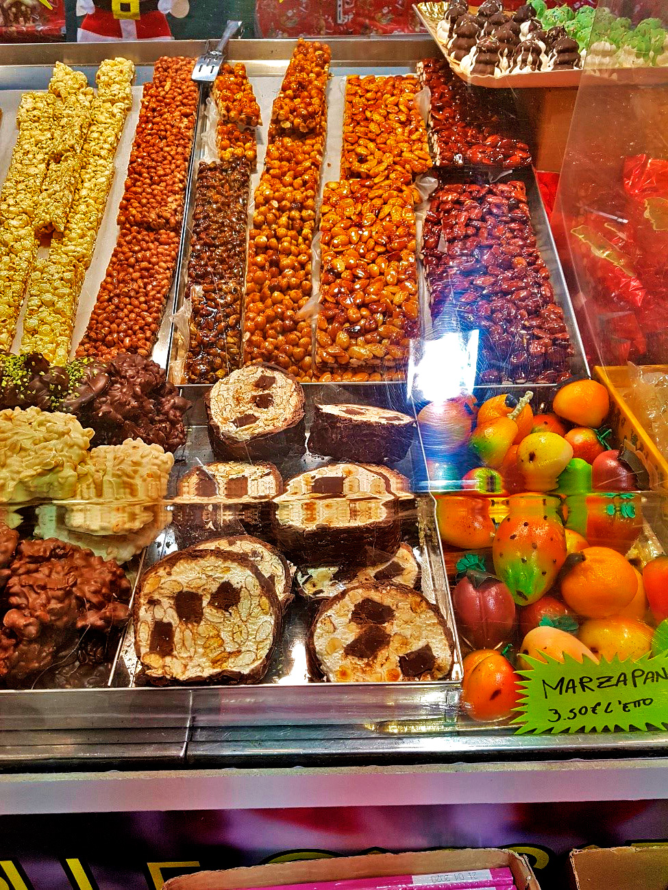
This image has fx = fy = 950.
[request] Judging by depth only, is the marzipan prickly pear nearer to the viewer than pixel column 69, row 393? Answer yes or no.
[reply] yes
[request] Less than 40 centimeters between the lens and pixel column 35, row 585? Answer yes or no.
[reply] no
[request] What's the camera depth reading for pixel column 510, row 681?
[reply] about 53.0 centimeters
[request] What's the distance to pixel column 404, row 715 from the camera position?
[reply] about 53.8 centimeters
